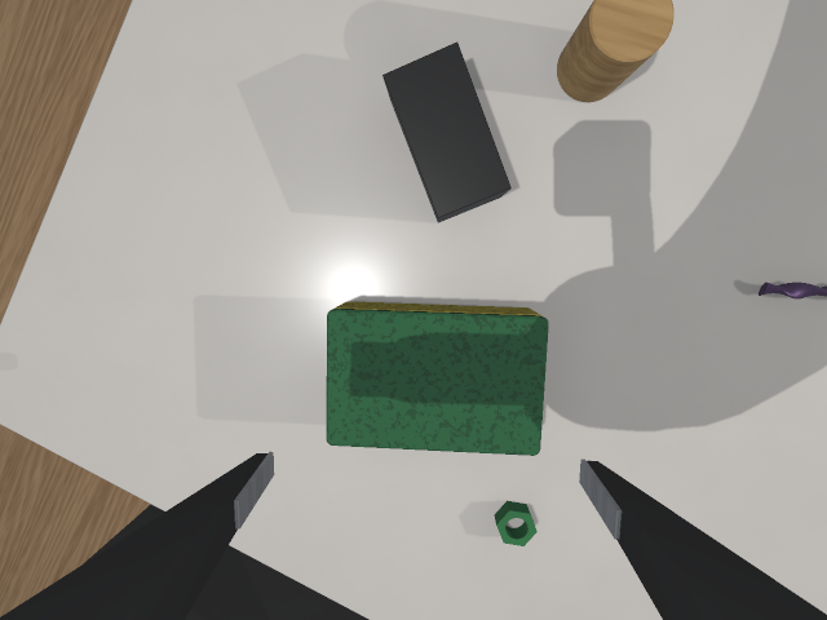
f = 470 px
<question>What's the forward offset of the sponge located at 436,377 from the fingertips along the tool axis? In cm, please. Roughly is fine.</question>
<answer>8 centimeters</answer>
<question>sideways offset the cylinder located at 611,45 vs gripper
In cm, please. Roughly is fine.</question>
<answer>7 centimeters to the right</answer>
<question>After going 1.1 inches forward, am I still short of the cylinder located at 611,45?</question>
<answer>yes</answer>
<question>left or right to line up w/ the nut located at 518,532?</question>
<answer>right</answer>
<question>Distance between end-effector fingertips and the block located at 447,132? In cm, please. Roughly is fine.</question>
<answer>14 centimeters</answer>
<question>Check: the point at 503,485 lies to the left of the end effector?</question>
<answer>no</answer>
